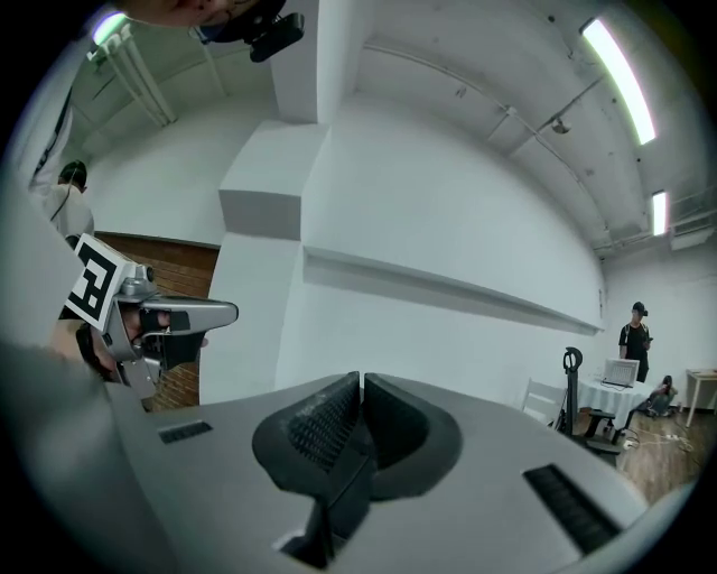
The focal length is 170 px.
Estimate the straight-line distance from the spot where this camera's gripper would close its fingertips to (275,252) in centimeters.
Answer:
77.8

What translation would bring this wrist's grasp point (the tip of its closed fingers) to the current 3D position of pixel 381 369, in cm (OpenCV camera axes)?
(12.6, 40.5, 80.5)

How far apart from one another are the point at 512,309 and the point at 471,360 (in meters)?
0.604

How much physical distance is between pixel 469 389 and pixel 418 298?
0.796m

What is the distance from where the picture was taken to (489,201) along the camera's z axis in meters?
1.046

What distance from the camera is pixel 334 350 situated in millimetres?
886

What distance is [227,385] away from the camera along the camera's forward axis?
629 mm

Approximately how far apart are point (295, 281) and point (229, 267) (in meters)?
0.338

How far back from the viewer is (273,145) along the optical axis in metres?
0.634

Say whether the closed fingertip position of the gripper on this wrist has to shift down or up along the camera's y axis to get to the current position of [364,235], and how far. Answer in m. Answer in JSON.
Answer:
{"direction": "up", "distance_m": 0.322}

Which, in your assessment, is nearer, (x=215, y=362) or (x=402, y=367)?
(x=215, y=362)

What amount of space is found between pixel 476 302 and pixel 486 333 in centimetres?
25.5

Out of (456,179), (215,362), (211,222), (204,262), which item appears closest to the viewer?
(215,362)

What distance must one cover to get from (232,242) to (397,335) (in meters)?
1.011

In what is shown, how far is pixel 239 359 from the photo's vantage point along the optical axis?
25.89 inches

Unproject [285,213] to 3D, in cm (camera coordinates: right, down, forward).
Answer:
(-32.7, -32.8, 66.7)

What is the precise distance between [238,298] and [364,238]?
678mm

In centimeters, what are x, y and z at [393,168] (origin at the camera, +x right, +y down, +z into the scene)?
(21.0, -76.0, 93.2)

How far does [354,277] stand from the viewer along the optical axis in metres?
0.950

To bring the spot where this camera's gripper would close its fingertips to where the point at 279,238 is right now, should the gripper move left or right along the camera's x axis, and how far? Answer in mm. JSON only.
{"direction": "left", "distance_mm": 380}

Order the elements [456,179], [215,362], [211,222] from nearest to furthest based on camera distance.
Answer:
[215,362]
[211,222]
[456,179]

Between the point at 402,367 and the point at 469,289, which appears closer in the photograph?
the point at 402,367

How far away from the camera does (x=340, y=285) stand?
93.2 cm

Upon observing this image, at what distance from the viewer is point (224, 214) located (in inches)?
25.70

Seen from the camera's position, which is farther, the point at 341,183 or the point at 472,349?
the point at 472,349

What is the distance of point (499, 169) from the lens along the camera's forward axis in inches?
45.42

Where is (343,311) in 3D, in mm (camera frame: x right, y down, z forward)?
(-94, 121, 919)
